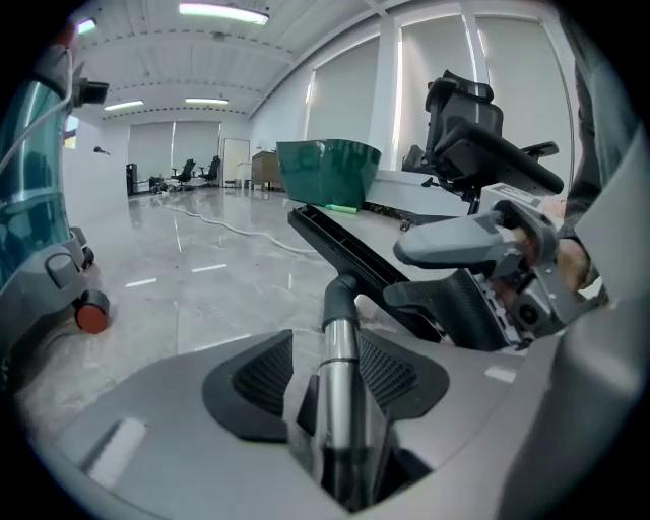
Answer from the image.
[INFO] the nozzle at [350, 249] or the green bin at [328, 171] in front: the nozzle
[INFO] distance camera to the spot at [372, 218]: 1.020 m
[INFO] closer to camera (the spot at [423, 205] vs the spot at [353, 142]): the spot at [353, 142]
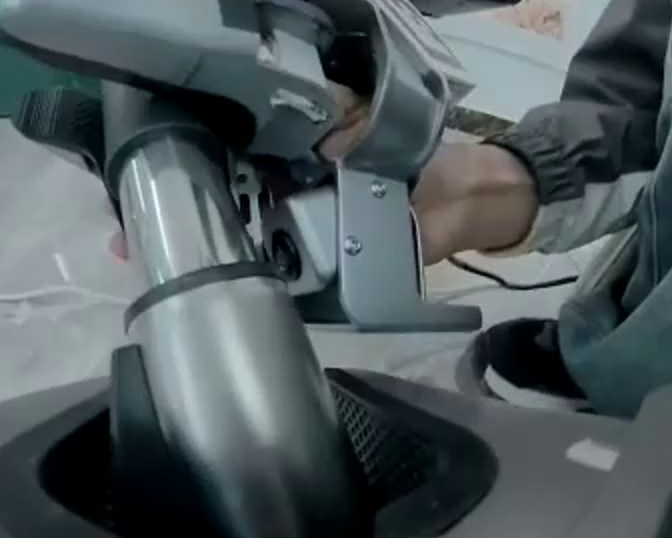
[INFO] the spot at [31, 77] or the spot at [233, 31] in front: the spot at [233, 31]
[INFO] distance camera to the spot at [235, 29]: 0.069 m
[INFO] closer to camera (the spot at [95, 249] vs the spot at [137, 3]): the spot at [137, 3]
